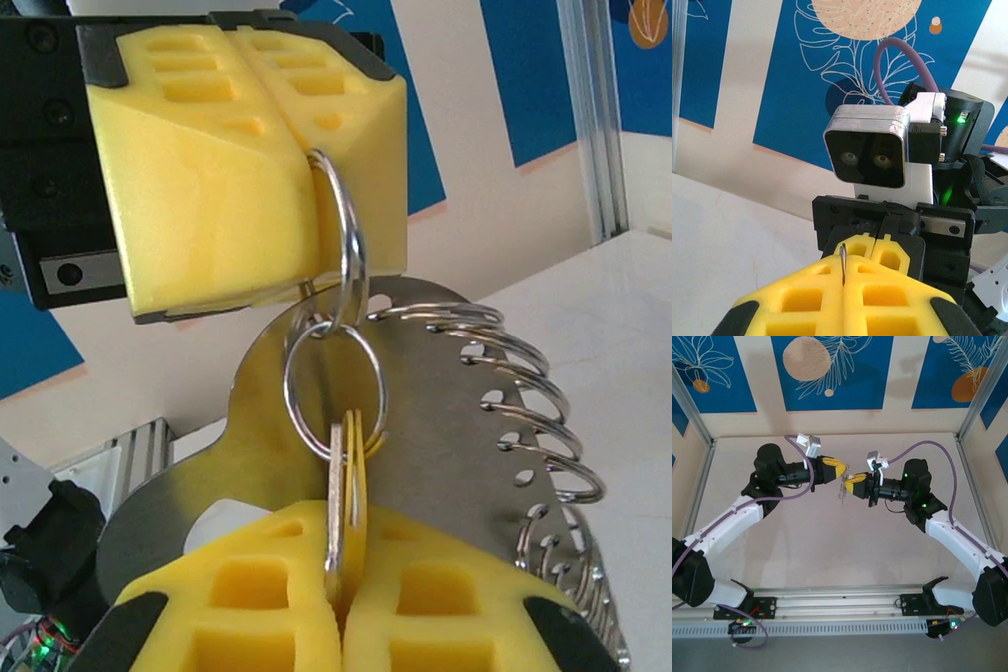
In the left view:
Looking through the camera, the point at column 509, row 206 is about 0.785 m away.
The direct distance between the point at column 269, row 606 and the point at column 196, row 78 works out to 0.076 m.
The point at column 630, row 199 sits 0.783 m from the camera.
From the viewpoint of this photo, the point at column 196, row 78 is 0.082 m away.
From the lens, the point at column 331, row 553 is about 0.071 m away.
